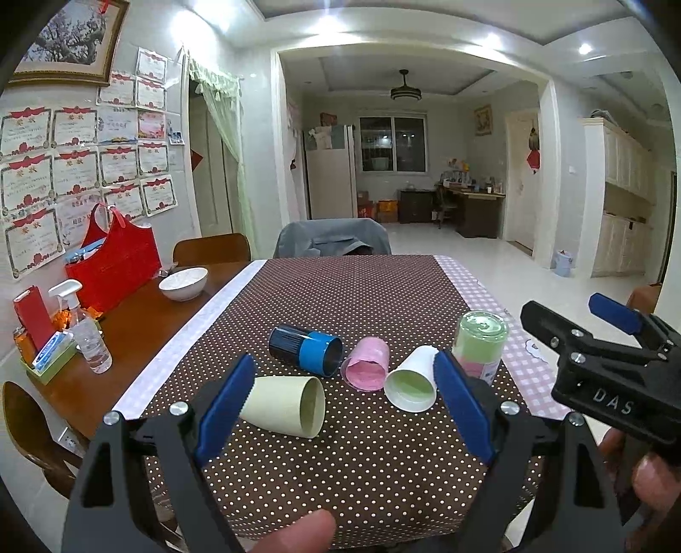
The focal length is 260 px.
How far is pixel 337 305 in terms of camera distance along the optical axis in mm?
613

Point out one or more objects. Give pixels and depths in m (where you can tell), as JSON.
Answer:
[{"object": "white bowl", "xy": [184, 283]}, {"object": "grey cover", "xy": [332, 240], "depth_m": 1.157}, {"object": "red bag", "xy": [115, 260]}, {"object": "pink checked cloth", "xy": [523, 361], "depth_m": 0.375}, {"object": "white cup", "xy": [414, 384], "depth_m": 0.345}, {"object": "pale yellow cup", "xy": [283, 406], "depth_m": 0.265}]

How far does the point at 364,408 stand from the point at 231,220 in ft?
8.061

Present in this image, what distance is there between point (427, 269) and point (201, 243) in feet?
3.264

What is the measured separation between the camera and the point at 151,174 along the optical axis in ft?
3.420

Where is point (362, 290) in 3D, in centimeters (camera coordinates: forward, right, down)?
(68.1, 5.3, 1.6)

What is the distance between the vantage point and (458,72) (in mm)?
2653

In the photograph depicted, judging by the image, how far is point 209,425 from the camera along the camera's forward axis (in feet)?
0.222

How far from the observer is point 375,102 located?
13.736 feet

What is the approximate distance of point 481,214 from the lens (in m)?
3.572

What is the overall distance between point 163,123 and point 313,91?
3.440 metres

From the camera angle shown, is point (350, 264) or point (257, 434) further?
point (350, 264)

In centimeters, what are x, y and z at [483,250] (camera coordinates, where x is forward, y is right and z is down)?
(316.5, 191.0, -45.7)

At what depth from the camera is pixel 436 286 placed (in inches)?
26.38

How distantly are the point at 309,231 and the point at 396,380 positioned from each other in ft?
3.060

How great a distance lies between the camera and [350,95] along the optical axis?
4046mm

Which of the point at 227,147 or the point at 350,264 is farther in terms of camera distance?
the point at 227,147

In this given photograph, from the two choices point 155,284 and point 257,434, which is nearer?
point 257,434
